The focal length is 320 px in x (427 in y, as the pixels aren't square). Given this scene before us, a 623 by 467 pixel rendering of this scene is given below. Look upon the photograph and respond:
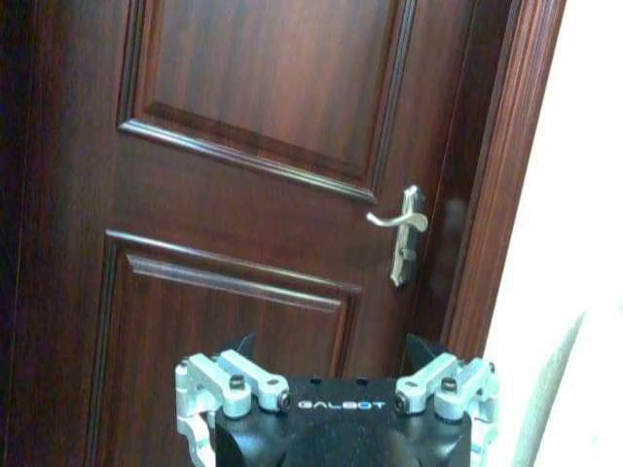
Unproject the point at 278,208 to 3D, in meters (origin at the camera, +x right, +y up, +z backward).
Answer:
(-0.066, 0.036, -0.560)

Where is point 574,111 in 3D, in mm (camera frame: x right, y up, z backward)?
(448, 161, -549)

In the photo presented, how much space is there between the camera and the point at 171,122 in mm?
511

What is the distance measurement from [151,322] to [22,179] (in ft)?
0.798

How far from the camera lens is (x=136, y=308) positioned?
538 mm

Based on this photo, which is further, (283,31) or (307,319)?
(307,319)

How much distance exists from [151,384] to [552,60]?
782mm

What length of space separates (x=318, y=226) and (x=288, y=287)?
0.101m

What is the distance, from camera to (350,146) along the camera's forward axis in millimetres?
574

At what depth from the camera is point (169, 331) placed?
1.815 feet

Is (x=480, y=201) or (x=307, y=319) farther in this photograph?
(x=307, y=319)

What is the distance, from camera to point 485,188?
0.515m

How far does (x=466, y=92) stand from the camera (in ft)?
1.871

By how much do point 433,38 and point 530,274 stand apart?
36.5 cm

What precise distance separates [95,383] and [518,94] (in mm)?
788

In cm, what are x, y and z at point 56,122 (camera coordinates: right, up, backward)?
(-39.3, 12.9, -47.9)

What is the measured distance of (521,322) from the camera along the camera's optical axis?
57.8 cm

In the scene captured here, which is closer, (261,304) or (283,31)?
(283,31)

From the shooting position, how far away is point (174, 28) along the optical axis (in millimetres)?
499

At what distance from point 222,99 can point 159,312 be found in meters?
0.293

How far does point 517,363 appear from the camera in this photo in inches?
23.09
